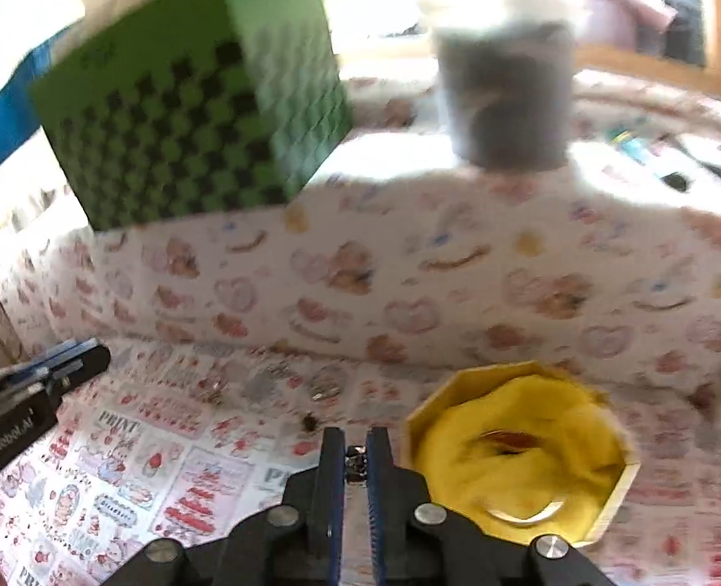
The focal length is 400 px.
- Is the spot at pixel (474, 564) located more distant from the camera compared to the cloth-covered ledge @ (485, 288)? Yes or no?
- no
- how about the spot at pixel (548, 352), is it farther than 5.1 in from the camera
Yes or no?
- yes
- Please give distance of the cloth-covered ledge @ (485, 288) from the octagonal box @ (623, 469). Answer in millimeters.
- 131 mm
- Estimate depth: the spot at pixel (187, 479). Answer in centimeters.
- 23.0 cm
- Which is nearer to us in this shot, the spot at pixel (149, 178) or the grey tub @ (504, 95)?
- the grey tub @ (504, 95)
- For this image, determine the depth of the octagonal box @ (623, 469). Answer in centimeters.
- 15.4 cm
